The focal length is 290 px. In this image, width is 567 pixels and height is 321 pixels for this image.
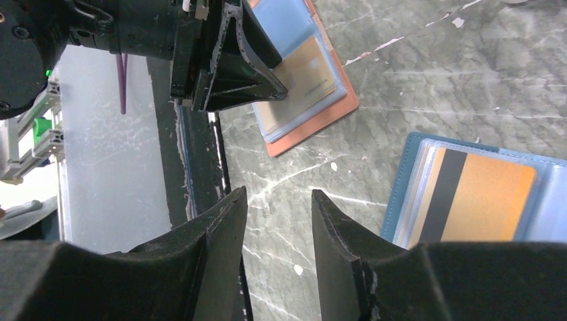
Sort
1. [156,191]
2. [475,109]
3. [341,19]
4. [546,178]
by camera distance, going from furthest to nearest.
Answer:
1. [156,191]
2. [341,19]
3. [475,109]
4. [546,178]

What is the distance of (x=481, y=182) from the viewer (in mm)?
183

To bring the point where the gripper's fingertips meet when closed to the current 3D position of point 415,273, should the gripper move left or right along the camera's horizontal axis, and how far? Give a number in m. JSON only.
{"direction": "right", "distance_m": 0.020}

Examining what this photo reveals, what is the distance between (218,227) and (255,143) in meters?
0.228

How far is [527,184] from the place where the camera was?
171 millimetres

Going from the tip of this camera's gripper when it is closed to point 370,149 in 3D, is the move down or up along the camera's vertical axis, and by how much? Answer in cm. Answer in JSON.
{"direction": "up", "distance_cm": 2.7}

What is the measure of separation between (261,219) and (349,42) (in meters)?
0.192

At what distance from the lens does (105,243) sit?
0.516m

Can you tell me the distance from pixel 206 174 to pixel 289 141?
5.34 inches

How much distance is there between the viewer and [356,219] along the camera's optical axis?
0.246 metres

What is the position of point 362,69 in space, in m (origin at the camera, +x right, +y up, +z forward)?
(0.062, 0.076, 0.246)

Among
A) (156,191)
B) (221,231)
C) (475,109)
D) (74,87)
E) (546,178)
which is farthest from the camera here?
(74,87)

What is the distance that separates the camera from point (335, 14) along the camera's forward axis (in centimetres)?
26.2

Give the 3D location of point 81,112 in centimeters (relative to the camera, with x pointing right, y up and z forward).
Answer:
(-42.7, 9.7, 59.3)

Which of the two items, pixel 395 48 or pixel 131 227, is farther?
pixel 131 227

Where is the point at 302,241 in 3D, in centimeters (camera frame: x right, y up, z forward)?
(1.3, -7.8, 27.7)

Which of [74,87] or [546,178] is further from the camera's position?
[74,87]

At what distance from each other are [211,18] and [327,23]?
0.402 ft

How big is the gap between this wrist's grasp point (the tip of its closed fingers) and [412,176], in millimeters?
114

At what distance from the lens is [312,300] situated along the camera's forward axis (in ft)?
0.886

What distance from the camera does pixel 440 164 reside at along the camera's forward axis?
19.5 centimetres

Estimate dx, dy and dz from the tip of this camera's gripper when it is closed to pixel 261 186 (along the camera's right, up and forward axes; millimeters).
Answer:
(-23, -10, 159)

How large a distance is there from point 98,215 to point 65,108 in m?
0.291

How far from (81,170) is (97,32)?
0.530 metres

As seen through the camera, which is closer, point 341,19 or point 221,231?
point 221,231

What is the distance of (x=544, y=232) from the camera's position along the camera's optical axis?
16.7 cm

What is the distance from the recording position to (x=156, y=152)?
0.422m
